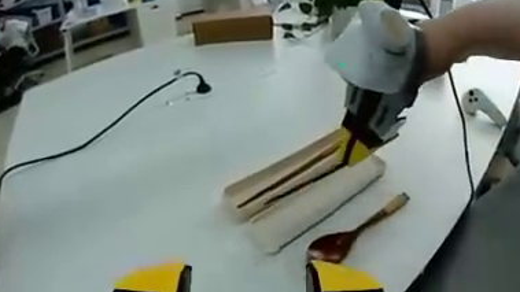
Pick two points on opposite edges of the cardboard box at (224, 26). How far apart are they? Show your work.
Actual size ~ 29.9 cm
Opposite edges: (192, 29), (272, 23)
Size in the image = sqrt((272 - 192)**2 + (29 - 23)**2) = 80 px
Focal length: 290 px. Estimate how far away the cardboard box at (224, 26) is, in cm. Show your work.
Depth = focal length * actual size / size in the image = 290 * 29.9 / 80 = 108.4 cm
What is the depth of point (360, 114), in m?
0.323
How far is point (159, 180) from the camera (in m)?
0.449
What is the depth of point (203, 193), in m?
0.422
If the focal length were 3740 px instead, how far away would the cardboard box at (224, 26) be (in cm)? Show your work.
Depth = focal length * actual size / size in the image = 3740 * 29.9 / 80 = 1397.8 cm
